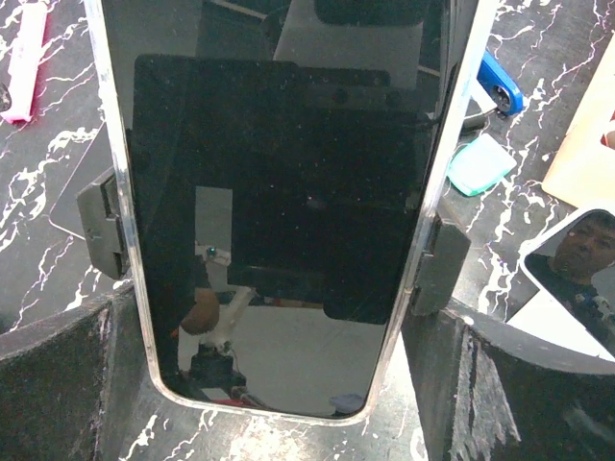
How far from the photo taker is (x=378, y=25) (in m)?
0.08

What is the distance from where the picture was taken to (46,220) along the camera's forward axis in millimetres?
416

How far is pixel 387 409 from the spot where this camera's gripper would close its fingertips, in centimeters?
25.5

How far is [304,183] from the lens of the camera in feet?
0.31

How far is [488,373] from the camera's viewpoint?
0.08 m

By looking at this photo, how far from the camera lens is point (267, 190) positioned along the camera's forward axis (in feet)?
0.32

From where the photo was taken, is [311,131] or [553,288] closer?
[311,131]

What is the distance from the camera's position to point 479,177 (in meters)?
0.39

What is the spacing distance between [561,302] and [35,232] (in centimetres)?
47.7

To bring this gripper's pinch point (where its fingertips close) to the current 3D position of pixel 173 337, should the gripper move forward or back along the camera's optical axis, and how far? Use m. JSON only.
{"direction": "back", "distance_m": 0.026}

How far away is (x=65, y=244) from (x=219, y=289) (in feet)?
1.20

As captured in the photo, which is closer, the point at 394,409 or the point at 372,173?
the point at 372,173

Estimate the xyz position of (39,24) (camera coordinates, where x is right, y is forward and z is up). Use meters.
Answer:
(-0.316, 0.483, 0.243)

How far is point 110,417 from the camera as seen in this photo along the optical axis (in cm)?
10.6

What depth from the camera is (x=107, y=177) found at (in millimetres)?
107

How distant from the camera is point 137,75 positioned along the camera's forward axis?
0.277 feet

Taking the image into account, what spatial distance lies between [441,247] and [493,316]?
0.31 metres

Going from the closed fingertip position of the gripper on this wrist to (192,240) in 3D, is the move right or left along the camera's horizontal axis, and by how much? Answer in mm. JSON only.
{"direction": "left", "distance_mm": 18}

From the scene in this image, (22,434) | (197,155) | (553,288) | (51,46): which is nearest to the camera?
(22,434)

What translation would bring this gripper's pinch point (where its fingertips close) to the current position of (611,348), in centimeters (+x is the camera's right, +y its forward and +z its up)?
(22.7, 14.7, -6.5)

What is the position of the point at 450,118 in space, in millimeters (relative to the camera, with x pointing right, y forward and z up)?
(29, 86, 23)

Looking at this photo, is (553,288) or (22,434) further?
(553,288)

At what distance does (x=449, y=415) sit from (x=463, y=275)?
302 millimetres

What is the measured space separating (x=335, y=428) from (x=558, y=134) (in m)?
0.36

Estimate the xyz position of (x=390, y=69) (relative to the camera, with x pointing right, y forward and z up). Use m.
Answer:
(0.016, 0.082, 0.032)

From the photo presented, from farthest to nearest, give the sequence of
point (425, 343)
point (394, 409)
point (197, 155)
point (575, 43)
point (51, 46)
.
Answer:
1. point (51, 46)
2. point (575, 43)
3. point (394, 409)
4. point (425, 343)
5. point (197, 155)

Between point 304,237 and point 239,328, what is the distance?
0.120 feet
